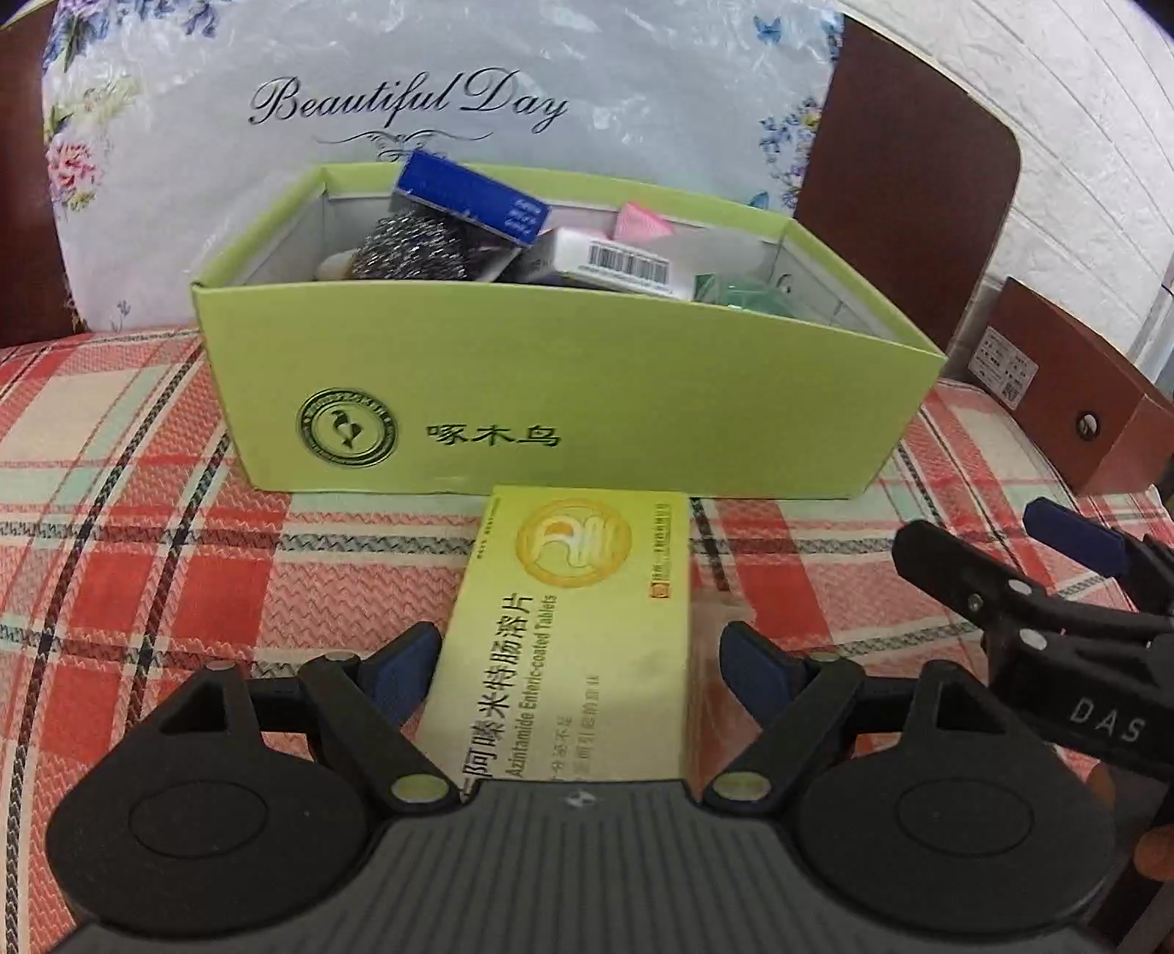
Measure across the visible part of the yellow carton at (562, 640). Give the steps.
True size ≈ 6.4 cm
Edge pixels: (445, 638), (688, 644)
Apparent size = √((688 − 445)² + (644 − 638)²) = 243 px
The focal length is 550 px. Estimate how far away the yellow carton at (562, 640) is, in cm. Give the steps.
Depth = focal length × true size ÷ apparent size = 550 × 6.4 ÷ 243 = 14.5 cm
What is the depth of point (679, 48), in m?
0.219
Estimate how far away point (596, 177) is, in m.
0.261
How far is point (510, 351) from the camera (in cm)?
16.0
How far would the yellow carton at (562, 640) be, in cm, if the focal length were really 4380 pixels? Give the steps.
Depth = focal length × true size ÷ apparent size = 4380 × 6.4 ÷ 243 = 115.4 cm
